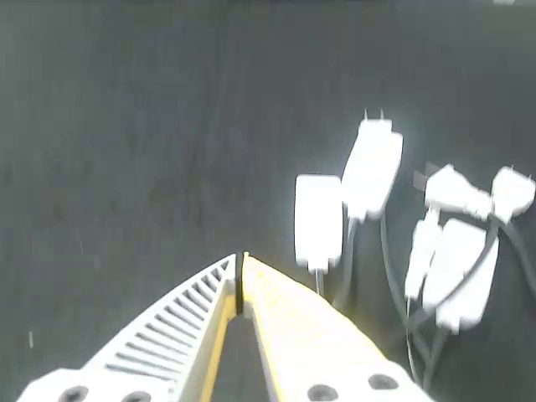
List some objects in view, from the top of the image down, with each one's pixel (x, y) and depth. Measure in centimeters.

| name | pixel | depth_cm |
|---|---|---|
| white power adapter | [372, 167] | 25.5 |
| white power plug | [447, 189] | 25.6 |
| white power plug | [512, 193] | 25.4 |
| white power adapter | [318, 203] | 24.6 |
| gray cable | [510, 229] | 25.3 |
| white power plug | [428, 231] | 23.3 |
| white power adapter | [461, 244] | 22.7 |
| gray cable | [318, 274] | 23.8 |
| gray cable | [339, 301] | 23.0 |
| gray cable | [418, 318] | 22.2 |
| gray cable | [441, 335] | 21.3 |
| gray cable | [420, 345] | 21.0 |

